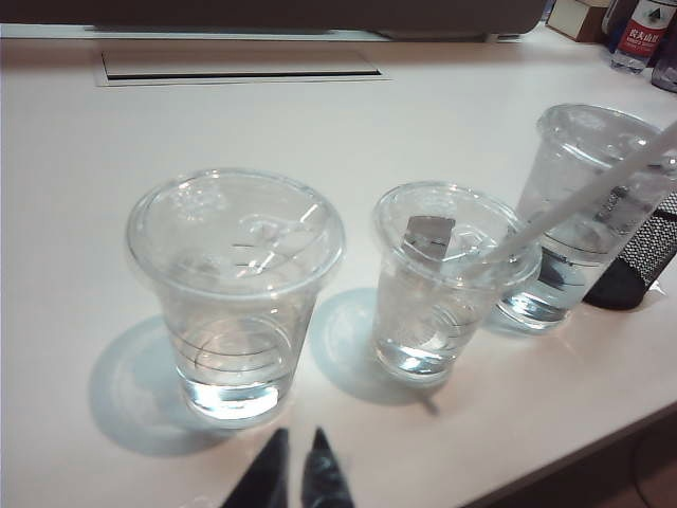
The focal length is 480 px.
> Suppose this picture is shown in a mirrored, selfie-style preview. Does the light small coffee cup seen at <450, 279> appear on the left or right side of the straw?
Right
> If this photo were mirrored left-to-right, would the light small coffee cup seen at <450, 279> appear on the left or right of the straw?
Right
